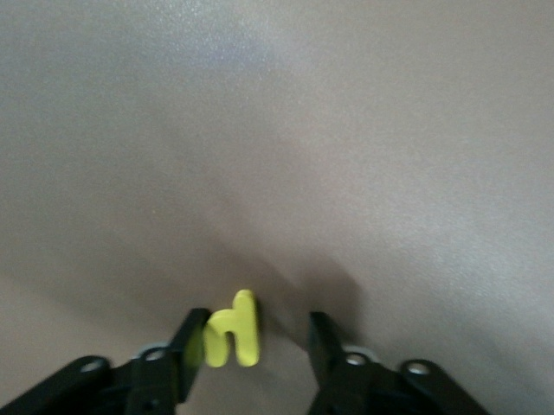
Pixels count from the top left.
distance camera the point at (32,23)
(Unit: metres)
about 0.14 metres
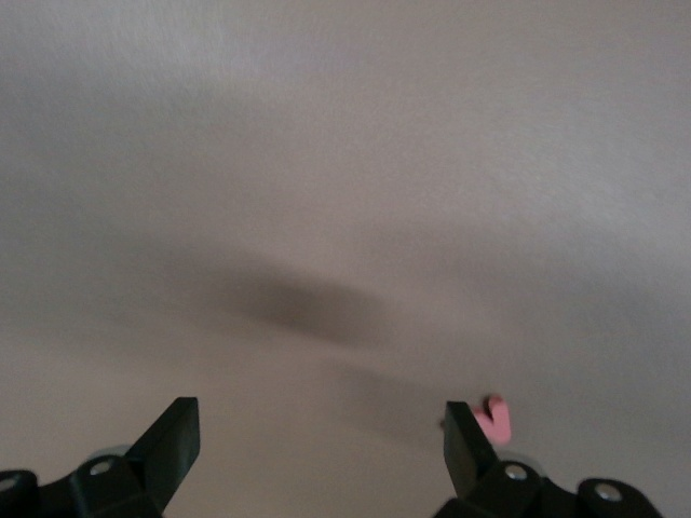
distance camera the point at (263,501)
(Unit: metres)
about 0.25 metres
